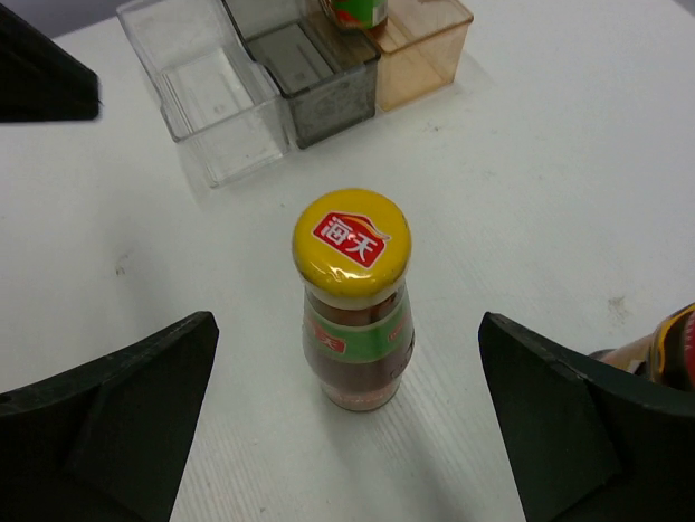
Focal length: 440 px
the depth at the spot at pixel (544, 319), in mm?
Approximately 296 millimeters.
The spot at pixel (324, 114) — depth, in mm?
I'd say 338 millimeters.
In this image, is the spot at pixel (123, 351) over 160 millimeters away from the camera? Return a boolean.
False
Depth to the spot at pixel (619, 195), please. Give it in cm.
I'd say 33.5 centimeters.
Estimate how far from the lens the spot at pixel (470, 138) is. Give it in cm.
The depth is 36.2 centimeters.
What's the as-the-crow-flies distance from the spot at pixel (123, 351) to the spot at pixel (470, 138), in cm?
Around 32.4 centimeters, point to point.
